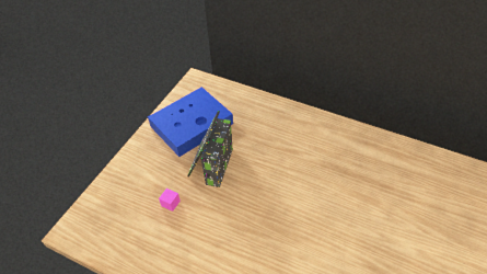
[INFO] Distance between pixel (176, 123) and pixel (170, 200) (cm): 20.9
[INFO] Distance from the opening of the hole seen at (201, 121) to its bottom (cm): 1.1
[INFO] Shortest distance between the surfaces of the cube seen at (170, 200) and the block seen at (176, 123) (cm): 10.5
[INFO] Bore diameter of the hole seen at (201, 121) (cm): 2.7
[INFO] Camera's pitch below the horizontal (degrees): 48
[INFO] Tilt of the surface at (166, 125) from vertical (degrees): 89
